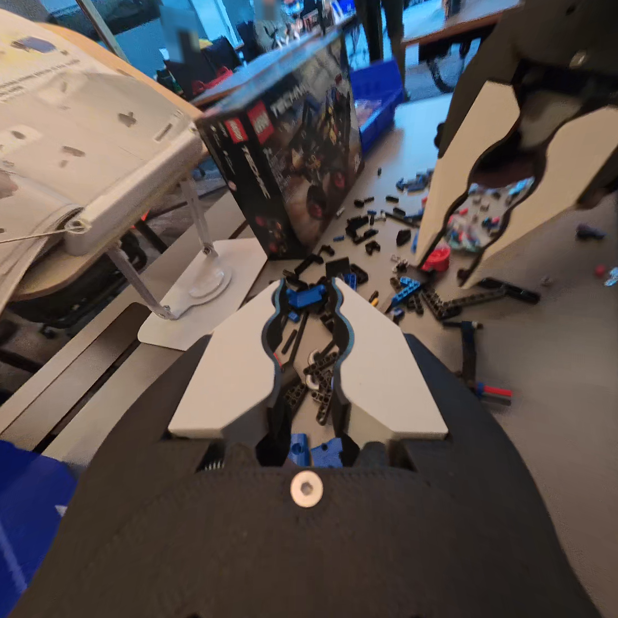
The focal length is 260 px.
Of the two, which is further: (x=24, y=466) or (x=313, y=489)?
(x=24, y=466)

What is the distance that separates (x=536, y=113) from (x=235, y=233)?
0.449 m

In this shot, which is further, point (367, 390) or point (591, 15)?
point (591, 15)

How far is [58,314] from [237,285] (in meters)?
1.183

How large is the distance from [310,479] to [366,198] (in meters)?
0.435

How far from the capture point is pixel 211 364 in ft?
0.266

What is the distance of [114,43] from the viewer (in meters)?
4.705

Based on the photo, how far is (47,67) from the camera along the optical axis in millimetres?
282

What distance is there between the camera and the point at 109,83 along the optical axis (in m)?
0.289

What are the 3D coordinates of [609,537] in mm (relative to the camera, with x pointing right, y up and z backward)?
(162, -123, -140)

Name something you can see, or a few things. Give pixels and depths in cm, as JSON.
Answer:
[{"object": "instruction booklet", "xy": [77, 127], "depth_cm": 26.3}, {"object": "upright set box", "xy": [287, 157], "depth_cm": 30.5}]

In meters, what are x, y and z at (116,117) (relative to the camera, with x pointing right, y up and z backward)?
(-0.214, 0.212, -0.287)

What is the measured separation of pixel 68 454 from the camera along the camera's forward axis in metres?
0.300

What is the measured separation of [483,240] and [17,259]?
42.8 cm

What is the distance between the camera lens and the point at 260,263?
0.404m

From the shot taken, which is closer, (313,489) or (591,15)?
(313,489)

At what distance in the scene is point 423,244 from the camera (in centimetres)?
17.0

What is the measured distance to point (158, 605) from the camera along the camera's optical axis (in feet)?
0.121
